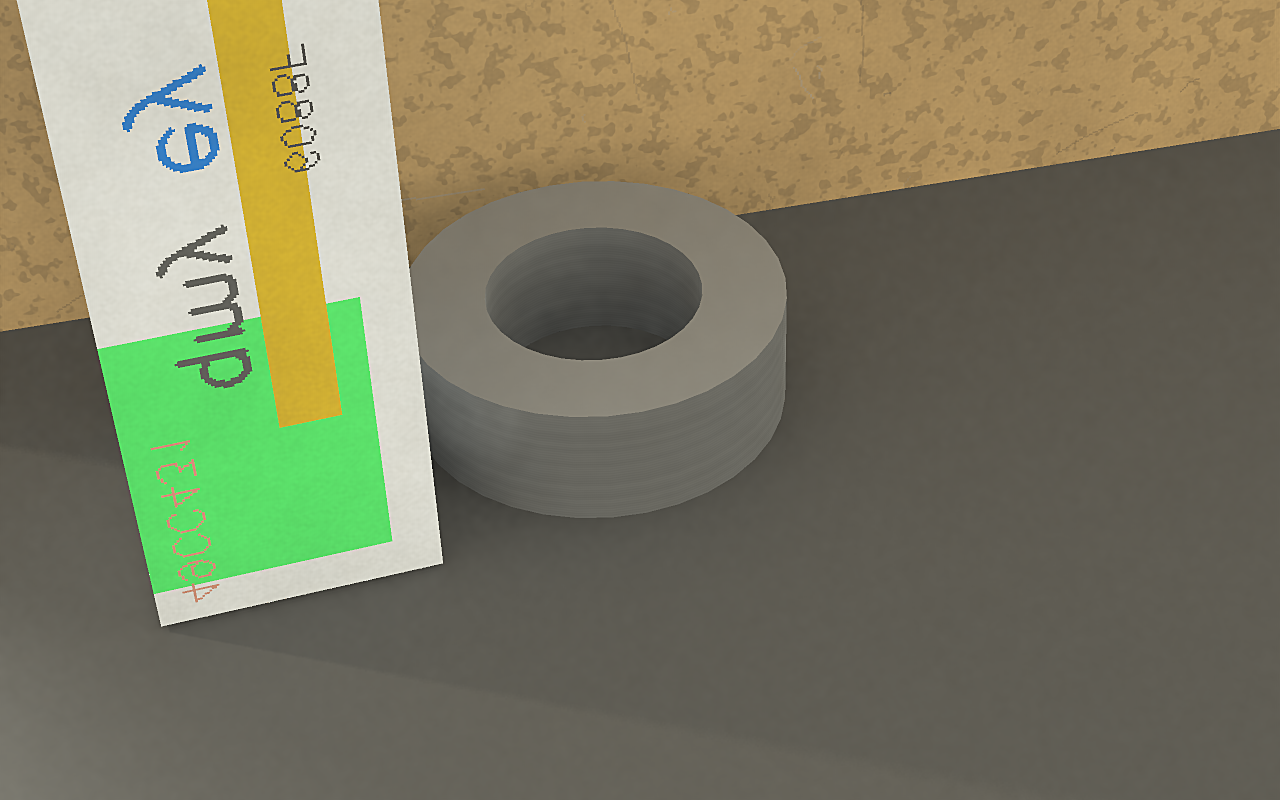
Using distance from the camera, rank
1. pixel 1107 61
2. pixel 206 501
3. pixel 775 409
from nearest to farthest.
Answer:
pixel 206 501 < pixel 775 409 < pixel 1107 61

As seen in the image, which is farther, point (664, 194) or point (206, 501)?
point (664, 194)

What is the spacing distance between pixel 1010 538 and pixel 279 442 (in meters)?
0.103

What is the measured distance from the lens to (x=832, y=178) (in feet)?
1.256

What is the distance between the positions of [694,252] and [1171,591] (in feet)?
0.282

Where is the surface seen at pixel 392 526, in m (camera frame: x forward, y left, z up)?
(0.313, 0.034, -0.017)

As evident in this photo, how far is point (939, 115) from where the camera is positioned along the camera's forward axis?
1.246 ft

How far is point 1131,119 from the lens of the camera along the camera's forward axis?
0.389 meters

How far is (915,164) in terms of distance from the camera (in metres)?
0.385

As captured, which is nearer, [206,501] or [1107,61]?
[206,501]

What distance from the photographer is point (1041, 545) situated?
0.321 metres

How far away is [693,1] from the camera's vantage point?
0.355 m

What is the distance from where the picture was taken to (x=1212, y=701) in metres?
0.298

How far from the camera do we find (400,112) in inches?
14.00

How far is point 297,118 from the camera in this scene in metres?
0.269

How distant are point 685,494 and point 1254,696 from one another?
8.3 centimetres

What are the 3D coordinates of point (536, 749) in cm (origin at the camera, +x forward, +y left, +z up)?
(29.4, 1.3, -4.5)

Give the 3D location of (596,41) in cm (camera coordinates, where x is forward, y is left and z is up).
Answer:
(35.6, 0.7, 5.6)

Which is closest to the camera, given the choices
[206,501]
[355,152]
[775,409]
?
[355,152]

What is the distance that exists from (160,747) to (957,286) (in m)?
0.147

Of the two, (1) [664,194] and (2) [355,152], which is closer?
(2) [355,152]

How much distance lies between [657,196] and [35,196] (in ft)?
0.312

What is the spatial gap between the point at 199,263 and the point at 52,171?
0.267ft
